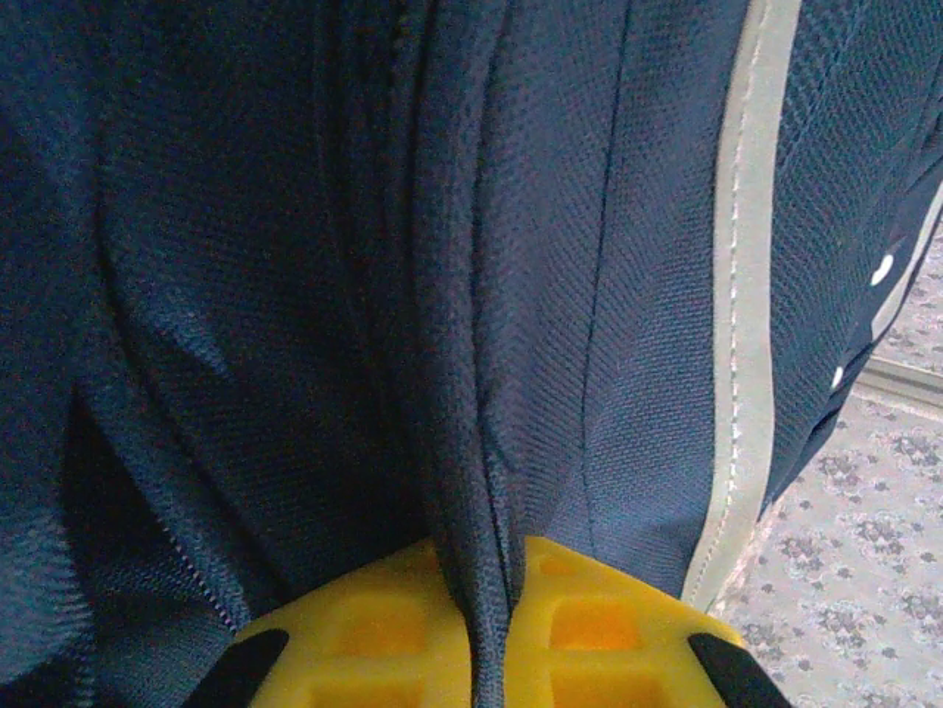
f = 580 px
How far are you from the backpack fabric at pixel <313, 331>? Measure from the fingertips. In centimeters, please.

about 4.7 cm

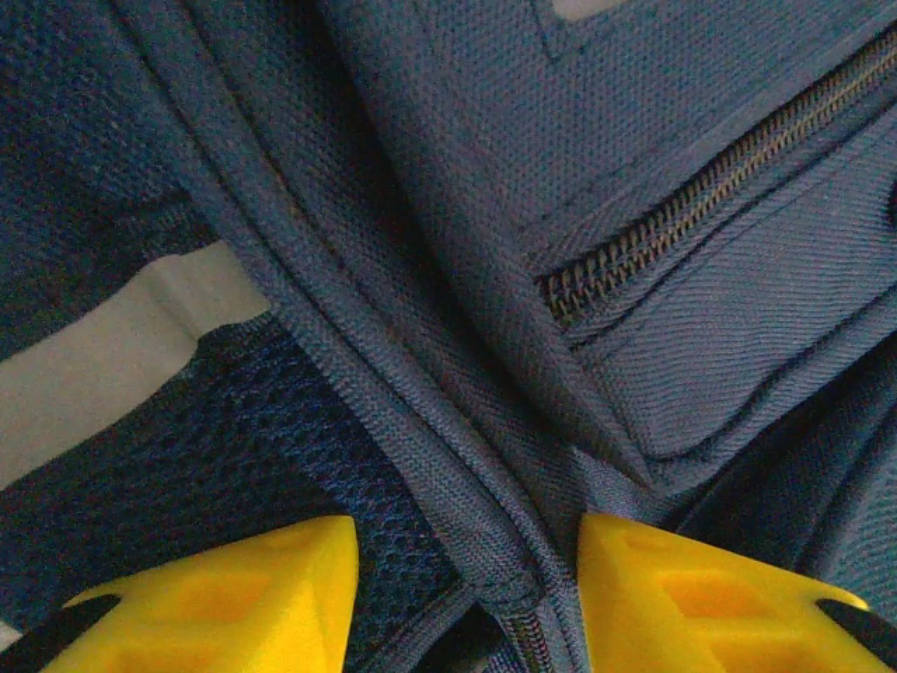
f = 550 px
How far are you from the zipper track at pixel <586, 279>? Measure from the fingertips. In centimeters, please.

about 4.9 cm

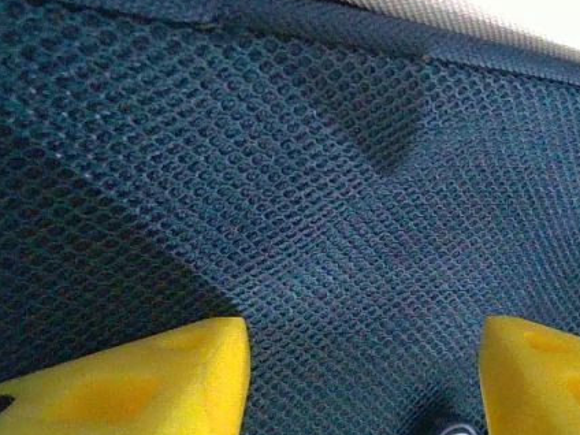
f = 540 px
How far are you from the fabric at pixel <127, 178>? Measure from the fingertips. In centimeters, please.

about 4.8 cm

